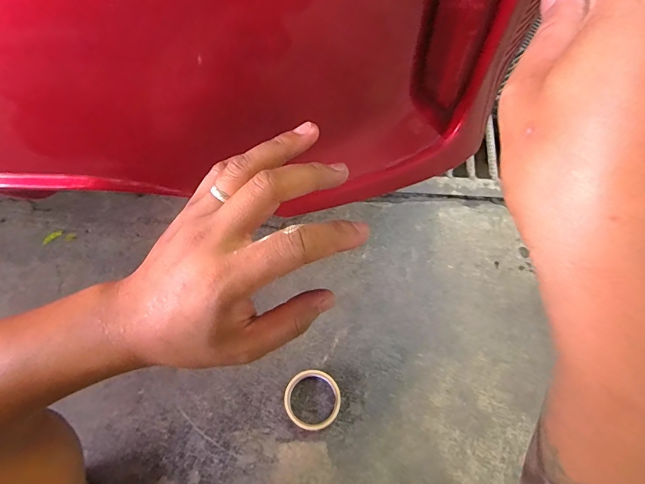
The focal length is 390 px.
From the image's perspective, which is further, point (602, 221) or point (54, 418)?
point (54, 418)

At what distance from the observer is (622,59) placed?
12.5 cm

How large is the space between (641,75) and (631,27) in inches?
0.57

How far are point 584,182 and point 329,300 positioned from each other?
152mm

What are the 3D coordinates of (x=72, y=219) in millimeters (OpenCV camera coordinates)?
(-563, -50, 857)

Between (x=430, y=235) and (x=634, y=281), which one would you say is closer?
(x=634, y=281)

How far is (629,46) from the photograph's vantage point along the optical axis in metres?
0.12

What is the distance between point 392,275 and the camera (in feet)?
2.49

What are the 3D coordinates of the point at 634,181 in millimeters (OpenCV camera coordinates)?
(97, -19, 129)

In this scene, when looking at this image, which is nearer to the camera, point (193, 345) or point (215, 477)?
point (193, 345)

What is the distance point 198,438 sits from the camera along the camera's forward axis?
643 mm

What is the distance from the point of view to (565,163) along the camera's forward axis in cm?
13.9

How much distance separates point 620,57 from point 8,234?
1090 millimetres

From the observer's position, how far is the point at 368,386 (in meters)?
0.67

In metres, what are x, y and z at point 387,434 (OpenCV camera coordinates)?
(0.102, 0.306, 0.633)

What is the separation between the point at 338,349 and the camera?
703mm

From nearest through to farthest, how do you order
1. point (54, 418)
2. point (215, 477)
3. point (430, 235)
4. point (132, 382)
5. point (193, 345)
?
point (193, 345) → point (54, 418) → point (215, 477) → point (132, 382) → point (430, 235)

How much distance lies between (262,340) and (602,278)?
0.17 metres

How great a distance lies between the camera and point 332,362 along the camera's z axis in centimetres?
69.5

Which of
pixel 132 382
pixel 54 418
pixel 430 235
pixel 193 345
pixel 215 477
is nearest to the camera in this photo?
pixel 193 345

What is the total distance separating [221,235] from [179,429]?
1.879 ft

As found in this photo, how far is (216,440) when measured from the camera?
63.8 cm

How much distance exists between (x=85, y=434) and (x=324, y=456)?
406mm
